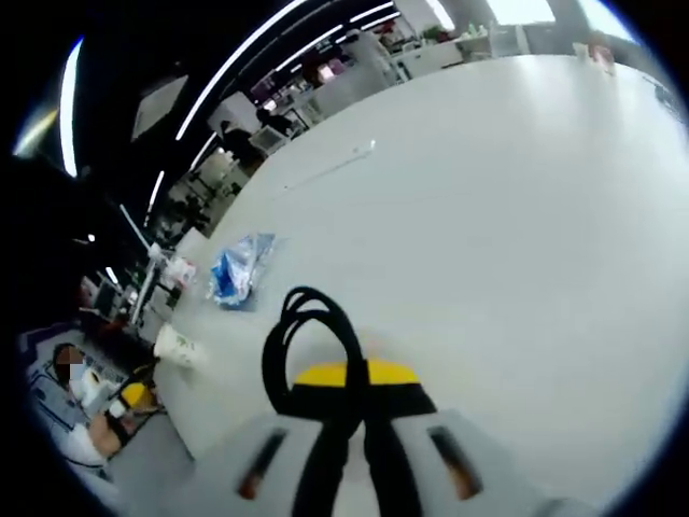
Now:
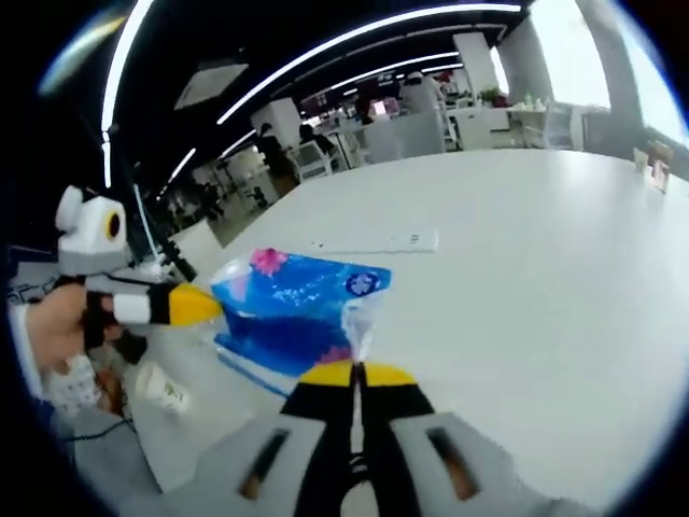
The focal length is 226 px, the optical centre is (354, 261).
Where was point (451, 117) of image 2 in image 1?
[399, 63]
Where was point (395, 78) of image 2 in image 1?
[334, 42]
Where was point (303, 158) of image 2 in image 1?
[267, 142]
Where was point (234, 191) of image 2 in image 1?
[213, 196]
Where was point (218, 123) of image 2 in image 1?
[177, 139]
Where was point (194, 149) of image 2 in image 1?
[162, 171]
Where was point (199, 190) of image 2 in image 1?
[180, 207]
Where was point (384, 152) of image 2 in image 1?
[337, 107]
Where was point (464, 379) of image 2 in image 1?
[401, 219]
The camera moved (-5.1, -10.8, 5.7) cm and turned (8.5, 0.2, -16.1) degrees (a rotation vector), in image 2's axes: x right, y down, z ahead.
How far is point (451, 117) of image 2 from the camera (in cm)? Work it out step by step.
Match in image 1: (399, 63)
Lens distortion: too large to triangulate
Depth ≈ 214.4 cm
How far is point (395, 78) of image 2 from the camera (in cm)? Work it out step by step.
Match in image 1: (334, 42)
Lens distortion: too large to triangulate
Depth ≈ 228.8 cm
